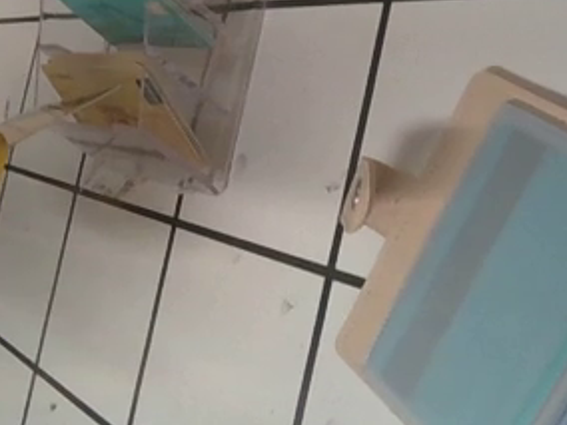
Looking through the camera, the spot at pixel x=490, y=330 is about 22 cm away.
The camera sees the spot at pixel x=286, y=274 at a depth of 30 cm.
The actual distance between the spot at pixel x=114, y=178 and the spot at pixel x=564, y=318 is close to 25 cm.
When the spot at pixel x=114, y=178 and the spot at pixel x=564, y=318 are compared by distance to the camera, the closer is the spot at pixel x=564, y=318.
